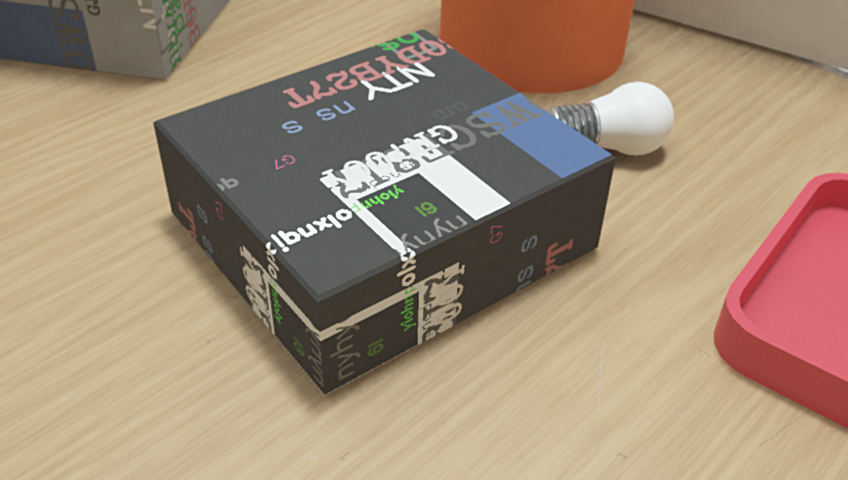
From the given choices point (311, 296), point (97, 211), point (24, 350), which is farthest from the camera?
point (97, 211)

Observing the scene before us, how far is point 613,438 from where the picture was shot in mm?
180

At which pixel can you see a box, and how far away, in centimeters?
[381,198], 18.9 centimeters

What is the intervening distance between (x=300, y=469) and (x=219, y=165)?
0.068m

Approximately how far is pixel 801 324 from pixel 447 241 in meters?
0.083

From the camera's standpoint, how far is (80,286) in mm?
208

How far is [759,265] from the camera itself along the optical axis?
20.1cm

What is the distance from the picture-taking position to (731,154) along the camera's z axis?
253mm

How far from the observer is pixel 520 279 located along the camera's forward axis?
8.15 inches

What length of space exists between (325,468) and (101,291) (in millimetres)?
72

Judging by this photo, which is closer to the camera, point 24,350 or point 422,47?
point 24,350

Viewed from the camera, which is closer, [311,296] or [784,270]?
[311,296]

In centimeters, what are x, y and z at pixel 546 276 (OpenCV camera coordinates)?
(2.9, 0.9, 21.4)

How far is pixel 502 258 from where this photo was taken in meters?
0.198

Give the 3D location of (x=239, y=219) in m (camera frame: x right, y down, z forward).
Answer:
(-0.038, -0.004, 0.186)

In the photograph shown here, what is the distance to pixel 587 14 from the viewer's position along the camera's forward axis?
10.22 inches

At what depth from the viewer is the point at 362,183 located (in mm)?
193

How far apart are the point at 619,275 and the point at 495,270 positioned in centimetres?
3.5
